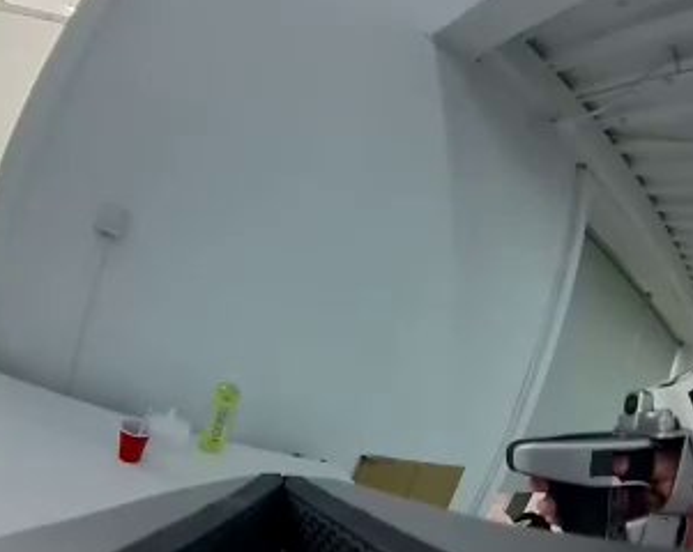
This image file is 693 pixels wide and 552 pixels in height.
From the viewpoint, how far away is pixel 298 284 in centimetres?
108.9

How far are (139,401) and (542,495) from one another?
1005 mm

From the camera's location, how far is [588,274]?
2.23 metres

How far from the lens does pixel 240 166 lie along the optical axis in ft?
3.28

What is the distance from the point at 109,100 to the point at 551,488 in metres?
1.23

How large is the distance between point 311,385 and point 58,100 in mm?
1188

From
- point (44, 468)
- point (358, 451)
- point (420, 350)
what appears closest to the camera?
point (44, 468)

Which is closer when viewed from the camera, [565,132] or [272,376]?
[272,376]

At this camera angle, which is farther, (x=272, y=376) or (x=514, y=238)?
(x=514, y=238)

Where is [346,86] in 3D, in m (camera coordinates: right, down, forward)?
(0.016, -0.665, 1.166)

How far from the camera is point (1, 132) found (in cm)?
85.9

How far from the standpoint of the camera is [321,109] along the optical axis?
3.681 feet

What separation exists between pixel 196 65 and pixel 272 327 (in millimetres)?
854

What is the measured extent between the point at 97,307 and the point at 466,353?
1385mm

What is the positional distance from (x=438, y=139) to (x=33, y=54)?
161.2 centimetres

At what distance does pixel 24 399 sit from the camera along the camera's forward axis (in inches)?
22.80

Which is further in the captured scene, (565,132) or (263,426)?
(565,132)

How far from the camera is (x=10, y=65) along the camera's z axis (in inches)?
33.90

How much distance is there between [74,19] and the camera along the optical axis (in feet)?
2.41

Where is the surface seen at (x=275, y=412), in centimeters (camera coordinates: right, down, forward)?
(-22.5, 44.8, 105.8)

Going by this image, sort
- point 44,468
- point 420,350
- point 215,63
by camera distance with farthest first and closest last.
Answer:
point 420,350 → point 215,63 → point 44,468

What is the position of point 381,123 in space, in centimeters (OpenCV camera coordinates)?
(13.3, -54.9, 123.0)

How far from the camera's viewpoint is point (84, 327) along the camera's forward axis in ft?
2.60
